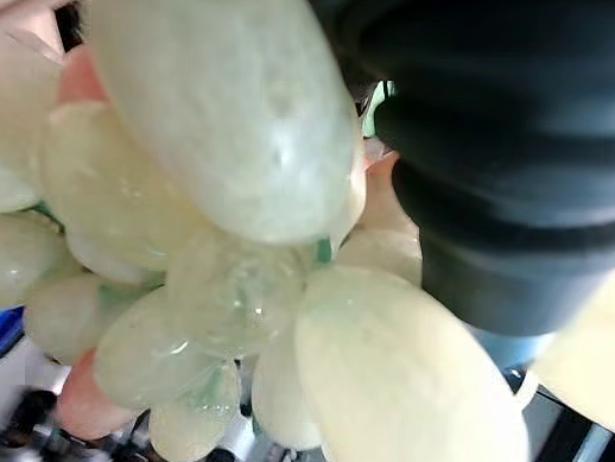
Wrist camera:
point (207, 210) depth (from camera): 6.5 cm
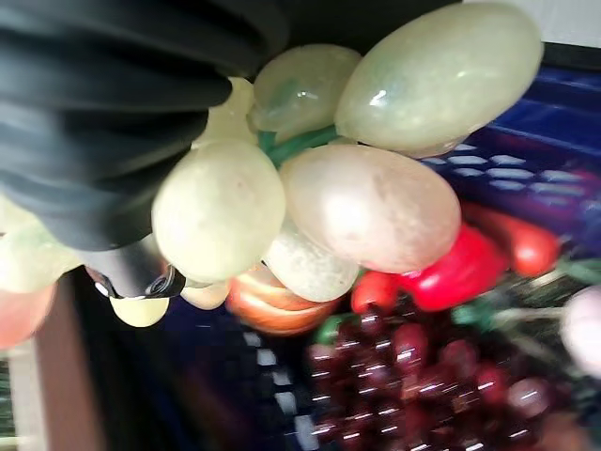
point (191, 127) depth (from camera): 6.6 cm
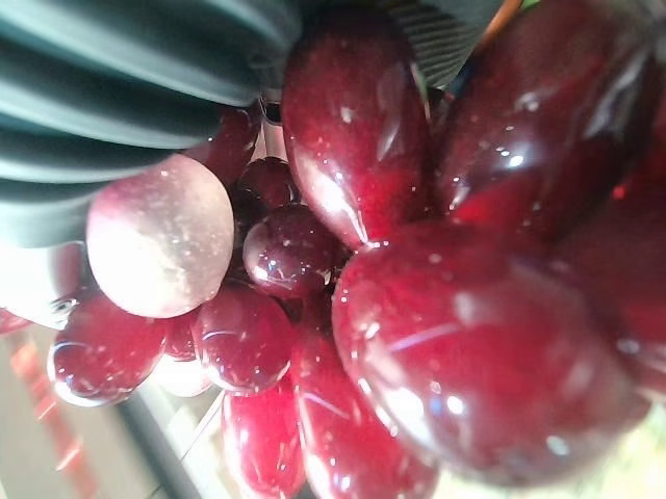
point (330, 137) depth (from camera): 6.2 cm
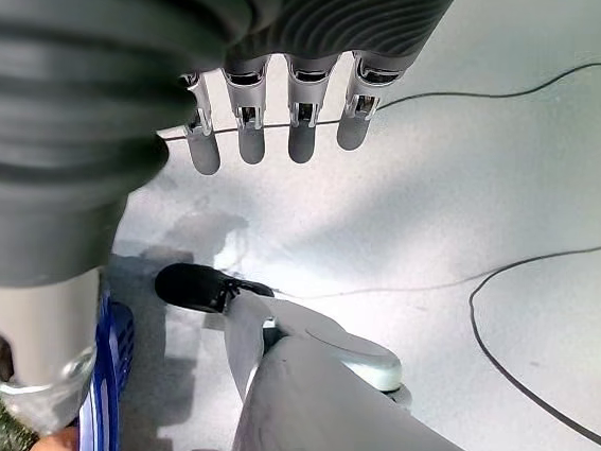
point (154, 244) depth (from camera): 55.3 cm
